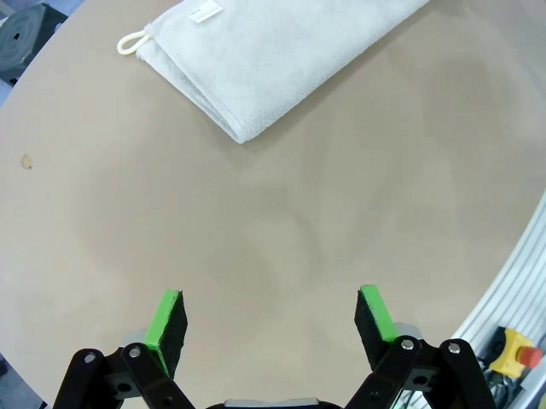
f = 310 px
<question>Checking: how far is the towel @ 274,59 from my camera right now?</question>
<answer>Roughly 0.28 m</answer>
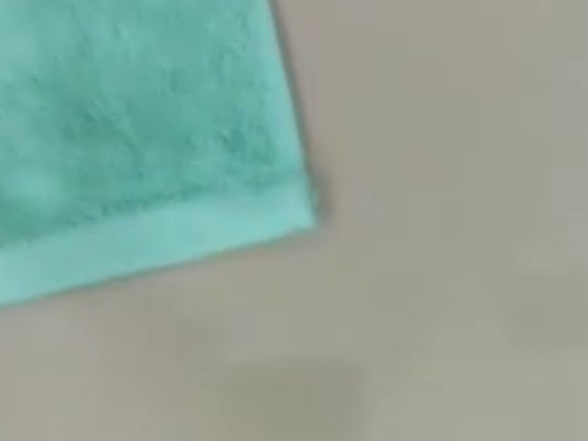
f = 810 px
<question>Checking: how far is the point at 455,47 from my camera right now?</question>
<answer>Roughly 0.25 m</answer>
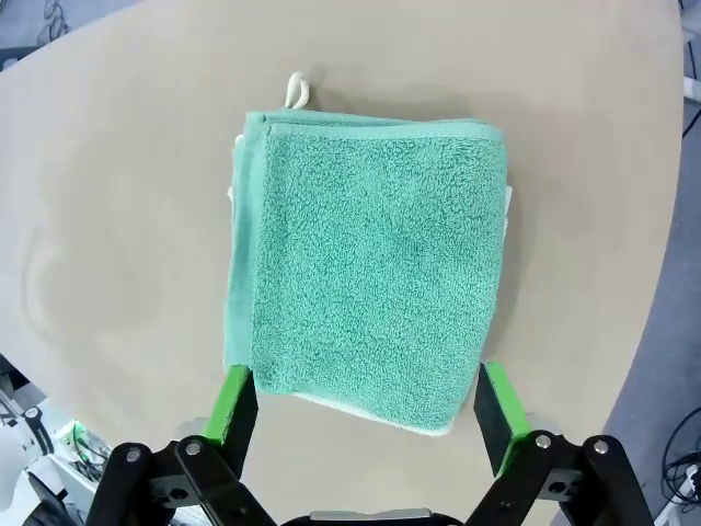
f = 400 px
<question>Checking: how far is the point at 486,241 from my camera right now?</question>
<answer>Roughly 0.20 m</answer>
